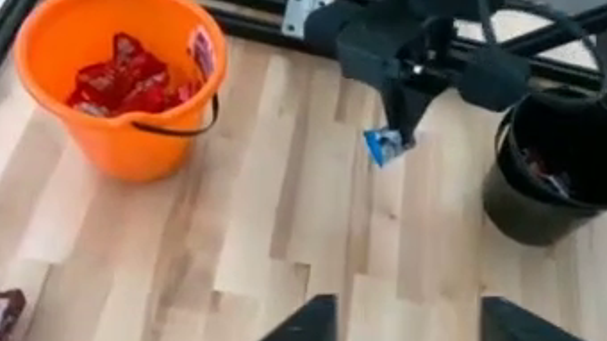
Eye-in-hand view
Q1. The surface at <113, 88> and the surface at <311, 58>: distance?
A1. I'd say 24.0 cm.

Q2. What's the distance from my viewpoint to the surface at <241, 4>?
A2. I'd estimate 75.3 cm.

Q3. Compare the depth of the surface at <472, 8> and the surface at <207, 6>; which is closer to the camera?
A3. Closer: the surface at <472, 8>

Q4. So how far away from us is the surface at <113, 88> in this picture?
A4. Close to 59.7 cm.

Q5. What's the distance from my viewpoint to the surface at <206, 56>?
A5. That's 56.2 cm.

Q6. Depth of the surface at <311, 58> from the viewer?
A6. The surface at <311, 58> sits about 72.1 cm away.

